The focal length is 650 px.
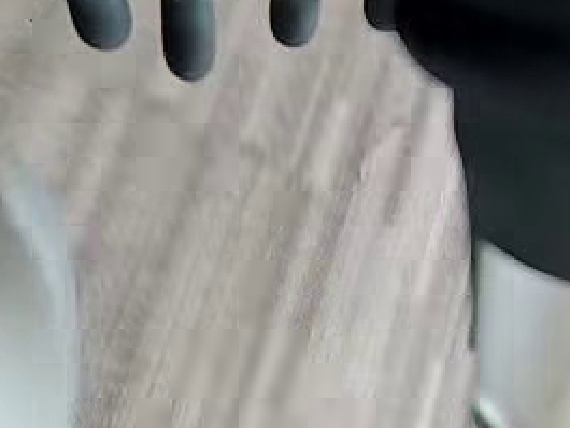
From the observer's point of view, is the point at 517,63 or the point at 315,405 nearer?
the point at 517,63

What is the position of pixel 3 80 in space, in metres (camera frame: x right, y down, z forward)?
(-0.240, -0.114, 0.539)

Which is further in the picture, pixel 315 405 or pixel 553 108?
pixel 315 405

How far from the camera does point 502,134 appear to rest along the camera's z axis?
0.217ft

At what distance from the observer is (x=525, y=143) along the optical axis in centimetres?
6.5

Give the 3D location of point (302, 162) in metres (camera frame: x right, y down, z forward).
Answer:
(0.019, -0.061, 0.743)

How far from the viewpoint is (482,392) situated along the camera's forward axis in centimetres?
9.7

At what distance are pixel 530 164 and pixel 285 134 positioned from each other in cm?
66.8

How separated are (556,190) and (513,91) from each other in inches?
0.48

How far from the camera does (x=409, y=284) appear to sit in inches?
32.93

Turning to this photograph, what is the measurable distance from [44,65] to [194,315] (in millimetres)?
283

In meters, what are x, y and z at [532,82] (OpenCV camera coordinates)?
(0.023, -0.012, 0.060)

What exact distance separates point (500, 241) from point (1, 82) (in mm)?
544

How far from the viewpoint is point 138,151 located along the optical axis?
0.621 metres

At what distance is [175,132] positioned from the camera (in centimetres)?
64.5

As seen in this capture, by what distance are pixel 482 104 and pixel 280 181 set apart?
66.2 centimetres

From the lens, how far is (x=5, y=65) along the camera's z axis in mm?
539

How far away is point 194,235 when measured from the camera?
664 mm

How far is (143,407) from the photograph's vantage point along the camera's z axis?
2.080 ft

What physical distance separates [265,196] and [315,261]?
102 mm
